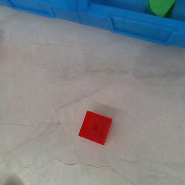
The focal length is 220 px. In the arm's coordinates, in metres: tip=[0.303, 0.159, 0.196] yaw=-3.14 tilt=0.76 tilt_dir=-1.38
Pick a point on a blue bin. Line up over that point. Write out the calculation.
Blue bin: at (141, 24)
Spot straight below the gripper: (107, 161)
Gap right in the image ≈ 0.047 m
Gap up in the image ≈ 0.147 m
Image right, in the arm's axes = (cos(yaw), sin(yaw)) = (cos(-3.14), sin(-3.14)) = (-1.000, -0.002)
Image up, in the arm's axes = (-sin(yaw), cos(yaw)) = (0.002, -1.000)
Move = gap right × image right + gap up × image up = 0.047 × (-1.000, -0.002) + 0.147 × (0.002, -1.000) = (-0.047, -0.147) m
Goal = tip + move = (0.303, 0.159) + (-0.047, -0.147) = (0.256, 0.012) m
Length of the move = √((-0.047)² + (-0.147)²) = 0.154 m
Lined up before moving (within 0.02 m)? 0.154 ≥ 0.02, so no
